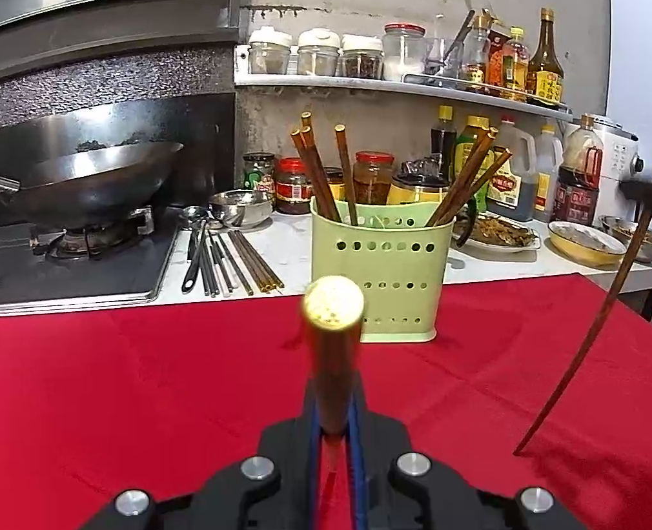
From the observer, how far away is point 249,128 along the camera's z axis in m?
0.812

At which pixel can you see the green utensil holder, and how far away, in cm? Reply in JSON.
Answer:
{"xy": [381, 273], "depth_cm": 37.9}

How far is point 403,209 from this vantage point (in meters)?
0.438

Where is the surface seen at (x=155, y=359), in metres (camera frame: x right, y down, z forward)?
(-0.169, 0.091, 0.360)

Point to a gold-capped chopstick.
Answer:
(333, 337)

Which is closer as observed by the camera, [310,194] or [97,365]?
[97,365]

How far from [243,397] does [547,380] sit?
0.976ft

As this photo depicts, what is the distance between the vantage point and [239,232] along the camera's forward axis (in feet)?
2.352

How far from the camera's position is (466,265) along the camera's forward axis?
0.625 meters

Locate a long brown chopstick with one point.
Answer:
(588, 337)

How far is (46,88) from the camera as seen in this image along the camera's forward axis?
0.649 meters

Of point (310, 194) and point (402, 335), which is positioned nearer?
point (402, 335)

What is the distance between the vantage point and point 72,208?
0.485 m

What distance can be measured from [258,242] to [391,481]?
0.633 meters

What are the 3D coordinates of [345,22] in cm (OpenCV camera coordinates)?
(4.0, -53.2, 75.6)

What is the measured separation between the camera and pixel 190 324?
42.1cm

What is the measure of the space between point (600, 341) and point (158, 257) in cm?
63.6

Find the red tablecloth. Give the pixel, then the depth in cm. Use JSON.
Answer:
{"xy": [71, 408], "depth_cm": 28.3}

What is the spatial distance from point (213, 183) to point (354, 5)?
507mm

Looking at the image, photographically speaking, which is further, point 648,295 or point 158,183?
point 648,295

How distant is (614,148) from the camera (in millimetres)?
771

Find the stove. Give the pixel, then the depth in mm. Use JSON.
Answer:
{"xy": [26, 273], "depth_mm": 507}
